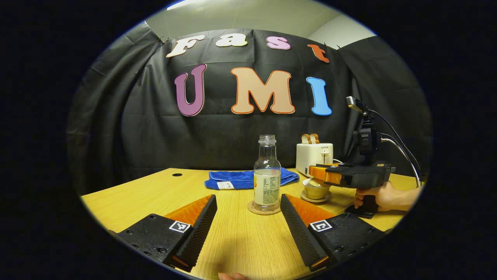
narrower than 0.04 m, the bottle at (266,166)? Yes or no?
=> No
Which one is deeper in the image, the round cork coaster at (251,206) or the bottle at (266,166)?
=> The round cork coaster
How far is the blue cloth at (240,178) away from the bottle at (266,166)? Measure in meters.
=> 0.287 m
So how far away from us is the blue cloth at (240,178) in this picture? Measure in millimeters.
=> 493 mm
